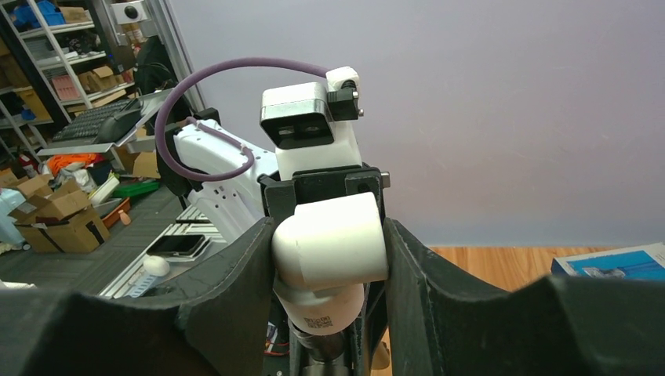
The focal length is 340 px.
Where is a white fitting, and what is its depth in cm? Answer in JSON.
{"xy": [328, 244], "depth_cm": 11.6}
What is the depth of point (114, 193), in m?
3.103
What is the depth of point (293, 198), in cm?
21.8
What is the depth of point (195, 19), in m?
0.673
